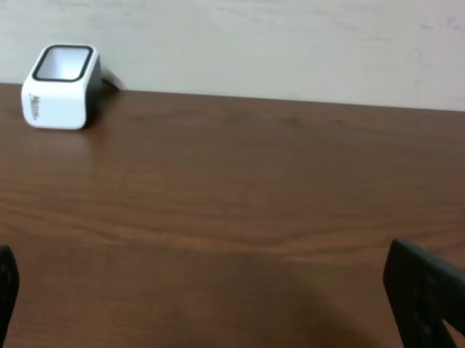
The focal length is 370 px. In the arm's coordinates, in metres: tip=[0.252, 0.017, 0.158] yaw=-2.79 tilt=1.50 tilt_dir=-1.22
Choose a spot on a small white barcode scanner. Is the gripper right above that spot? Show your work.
Small white barcode scanner: at (61, 87)
Going straight down, the gripper lands: below the image
Offset right in the image ≈ -0.178 m
Offset up in the image ≈ 0.385 m
Image right, in the arm's axes = (cos(yaw), sin(yaw)) = (cos(-2.79), sin(-2.79)) = (-0.939, -0.344)
Image up, in the arm's axes = (-sin(yaw), cos(yaw)) = (0.344, -0.939)
Move = offset right * image right + offset up * image up = -0.178 * (-0.939, -0.344) + 0.385 * (0.344, -0.939) = (0.300, -0.300) m
New position = tip + move = (0.252, 0.017) + (0.300, -0.300) = (0.552, -0.283) m
Distance to move = sqrt(0.300^2 + (-0.300)^2) = 0.424 m
Lined up (within 0.02 m)? 0.424 >= 0.02, so no
